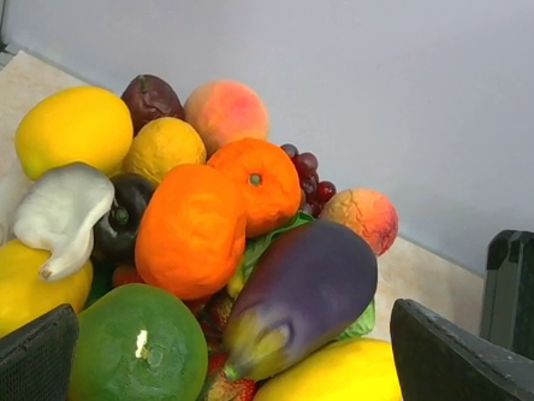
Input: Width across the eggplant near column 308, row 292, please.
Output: About 0.062 metres
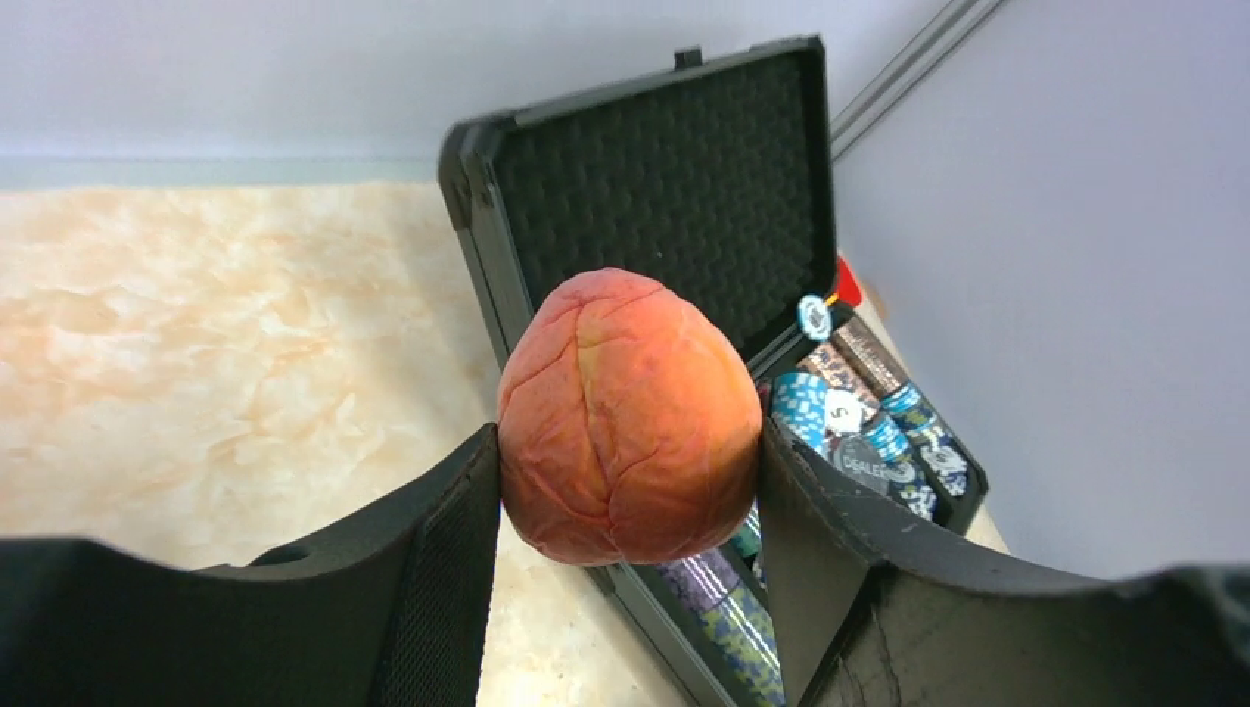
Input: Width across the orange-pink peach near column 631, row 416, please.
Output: About 0.056 metres
